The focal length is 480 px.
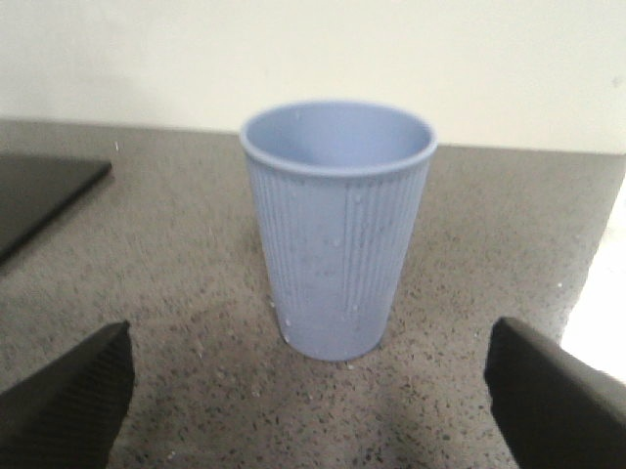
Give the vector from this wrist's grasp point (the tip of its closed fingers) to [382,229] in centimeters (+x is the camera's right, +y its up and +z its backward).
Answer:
(2.6, 3.0, -7.2)

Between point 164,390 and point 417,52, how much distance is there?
0.350 meters

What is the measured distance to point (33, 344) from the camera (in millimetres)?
244

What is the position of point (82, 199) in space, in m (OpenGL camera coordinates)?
(-0.182, 0.019, -0.374)

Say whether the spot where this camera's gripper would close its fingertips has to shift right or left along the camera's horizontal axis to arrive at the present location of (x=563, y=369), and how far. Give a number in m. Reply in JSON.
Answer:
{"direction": "right", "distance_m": 0.044}

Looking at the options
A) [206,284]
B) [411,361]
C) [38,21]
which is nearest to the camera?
[411,361]

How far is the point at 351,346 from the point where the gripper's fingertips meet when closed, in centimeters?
11.5

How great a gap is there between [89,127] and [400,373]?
1.385 ft

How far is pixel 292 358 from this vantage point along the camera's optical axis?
0.235 meters

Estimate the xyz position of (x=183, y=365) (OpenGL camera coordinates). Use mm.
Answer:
(-64, -68, -232)

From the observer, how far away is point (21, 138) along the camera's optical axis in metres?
0.474

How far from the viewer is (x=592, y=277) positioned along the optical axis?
0.968ft

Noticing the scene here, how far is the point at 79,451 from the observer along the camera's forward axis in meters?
0.089

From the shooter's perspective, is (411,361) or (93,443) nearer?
(93,443)

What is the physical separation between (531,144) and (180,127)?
349mm

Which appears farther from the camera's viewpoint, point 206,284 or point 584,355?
point 206,284

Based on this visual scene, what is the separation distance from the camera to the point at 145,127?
503 millimetres

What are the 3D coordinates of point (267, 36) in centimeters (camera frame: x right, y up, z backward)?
(-4.5, 17.3, -44.3)

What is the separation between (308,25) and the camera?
17.06 inches

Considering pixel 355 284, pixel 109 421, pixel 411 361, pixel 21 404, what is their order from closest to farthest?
pixel 21 404, pixel 109 421, pixel 355 284, pixel 411 361

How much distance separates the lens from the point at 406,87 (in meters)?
0.447

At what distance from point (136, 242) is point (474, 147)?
0.318 meters

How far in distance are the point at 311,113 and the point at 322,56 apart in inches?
9.24

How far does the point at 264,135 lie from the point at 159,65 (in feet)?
0.988

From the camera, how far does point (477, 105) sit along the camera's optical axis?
44.5 cm

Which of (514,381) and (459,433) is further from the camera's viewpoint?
(459,433)

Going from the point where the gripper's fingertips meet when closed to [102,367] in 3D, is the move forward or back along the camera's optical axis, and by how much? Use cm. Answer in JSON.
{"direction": "back", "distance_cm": 2.1}
